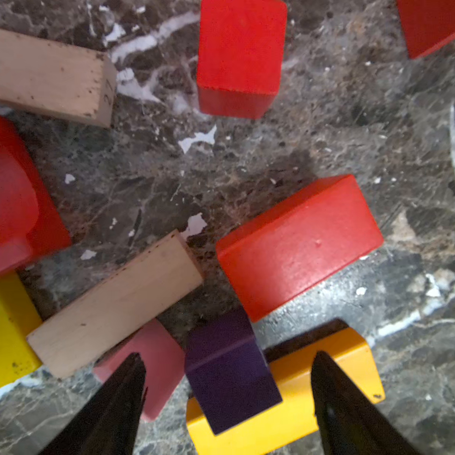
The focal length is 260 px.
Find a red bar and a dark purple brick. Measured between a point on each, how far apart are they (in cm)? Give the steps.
Red bar: pixel (296, 243), depth ≈ 9.6 cm
Dark purple brick: pixel (228, 373), depth ≈ 9.7 cm
Gap in the image plane ≈ 5.3 cm
Depth gap = 9.7 - 9.6 = 0.1 cm
Distance = sqrt(gap in the image plane^2 + depth gap^2) = sqrt(5.3^2 + 0.1^2) = 5.3 cm
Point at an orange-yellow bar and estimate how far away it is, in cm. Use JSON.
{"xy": [300, 393], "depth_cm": 11.6}
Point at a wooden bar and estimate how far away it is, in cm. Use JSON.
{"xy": [116, 303], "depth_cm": 10.8}
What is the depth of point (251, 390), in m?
0.098
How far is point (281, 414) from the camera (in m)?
0.116
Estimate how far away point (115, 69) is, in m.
0.111
